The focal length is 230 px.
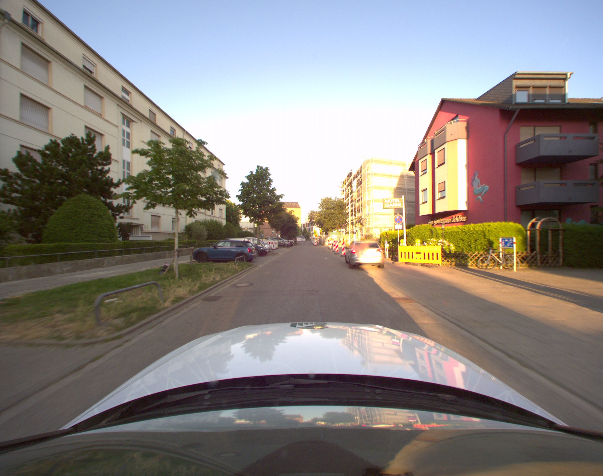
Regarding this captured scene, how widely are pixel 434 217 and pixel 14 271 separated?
2705cm

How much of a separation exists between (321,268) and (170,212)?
2371 cm

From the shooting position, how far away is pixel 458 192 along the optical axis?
58.3 ft

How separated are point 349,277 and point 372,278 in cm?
94

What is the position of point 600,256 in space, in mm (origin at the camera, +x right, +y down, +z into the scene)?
(13679, 905, 10469)

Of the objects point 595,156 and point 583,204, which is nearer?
point 595,156

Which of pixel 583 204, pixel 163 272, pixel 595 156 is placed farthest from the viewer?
pixel 583 204

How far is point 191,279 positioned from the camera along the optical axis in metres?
7.75

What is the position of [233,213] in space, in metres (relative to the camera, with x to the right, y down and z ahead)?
(-18.64, -5.96, 58.21)

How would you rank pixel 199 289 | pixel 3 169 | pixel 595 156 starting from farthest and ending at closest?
pixel 595 156, pixel 3 169, pixel 199 289

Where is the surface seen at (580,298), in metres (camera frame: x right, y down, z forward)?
(6.75, 1.50, 5.54)

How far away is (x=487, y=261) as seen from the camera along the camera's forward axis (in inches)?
420

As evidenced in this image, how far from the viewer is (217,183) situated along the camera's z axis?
8.37 meters

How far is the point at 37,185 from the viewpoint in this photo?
39.7 feet

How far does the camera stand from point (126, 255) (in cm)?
1245

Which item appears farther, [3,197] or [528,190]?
[528,190]

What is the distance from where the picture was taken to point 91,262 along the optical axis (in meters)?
10.2

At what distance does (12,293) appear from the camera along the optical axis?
6.19 metres

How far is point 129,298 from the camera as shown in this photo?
5511mm

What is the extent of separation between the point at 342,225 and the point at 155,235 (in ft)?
134

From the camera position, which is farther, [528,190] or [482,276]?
[528,190]

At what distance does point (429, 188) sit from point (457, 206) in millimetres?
3797

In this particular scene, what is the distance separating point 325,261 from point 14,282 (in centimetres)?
1355
